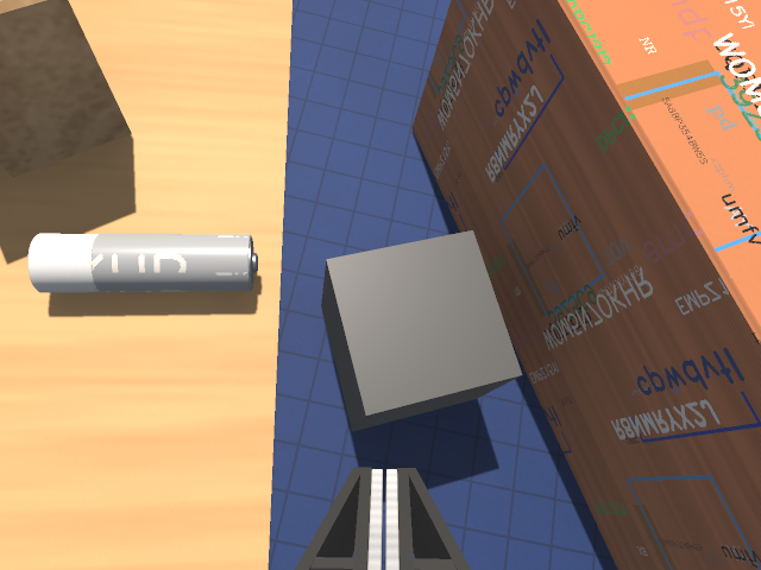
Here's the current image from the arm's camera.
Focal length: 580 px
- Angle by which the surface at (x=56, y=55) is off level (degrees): 90
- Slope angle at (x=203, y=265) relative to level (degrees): 26
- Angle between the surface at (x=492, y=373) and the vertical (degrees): 90
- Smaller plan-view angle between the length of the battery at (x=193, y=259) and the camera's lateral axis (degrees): 3
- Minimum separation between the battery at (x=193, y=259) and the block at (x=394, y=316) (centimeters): 1.8
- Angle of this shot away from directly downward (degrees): 21
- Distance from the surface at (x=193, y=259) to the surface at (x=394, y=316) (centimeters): 5.2
